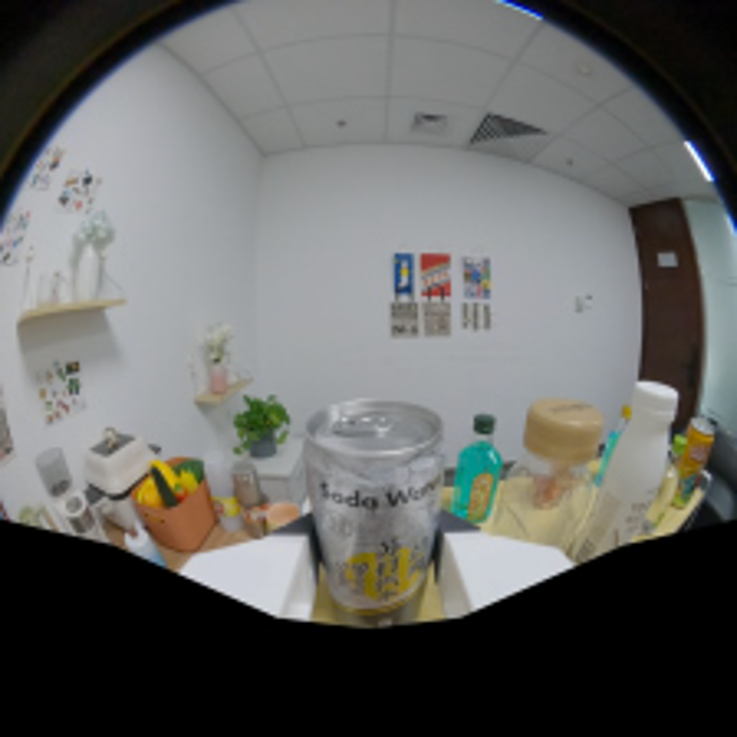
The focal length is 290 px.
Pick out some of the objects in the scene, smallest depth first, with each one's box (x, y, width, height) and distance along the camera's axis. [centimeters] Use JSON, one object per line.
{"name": "glass jar", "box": [490, 398, 115, 155], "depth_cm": 10.0}
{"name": "green glass bottle", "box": [451, 415, 52, 108], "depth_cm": 20.9}
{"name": "orange basket", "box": [132, 477, 85, 76], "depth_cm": 45.6}
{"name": "yellow banana", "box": [151, 461, 30, 29], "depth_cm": 50.3}
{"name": "pink flower vase", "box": [211, 365, 16, 30], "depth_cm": 120.7}
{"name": "green potted plant", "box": [234, 395, 56, 62], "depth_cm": 126.3}

